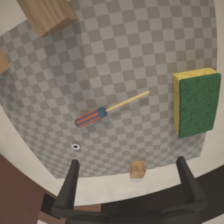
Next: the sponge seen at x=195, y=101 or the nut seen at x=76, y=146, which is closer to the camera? sponge
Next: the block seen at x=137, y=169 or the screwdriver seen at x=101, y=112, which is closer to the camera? screwdriver
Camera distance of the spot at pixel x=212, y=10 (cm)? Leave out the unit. 11.5
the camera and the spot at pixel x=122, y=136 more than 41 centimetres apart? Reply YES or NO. NO
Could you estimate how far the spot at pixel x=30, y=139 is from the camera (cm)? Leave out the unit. 23.4
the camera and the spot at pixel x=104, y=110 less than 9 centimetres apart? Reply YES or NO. NO
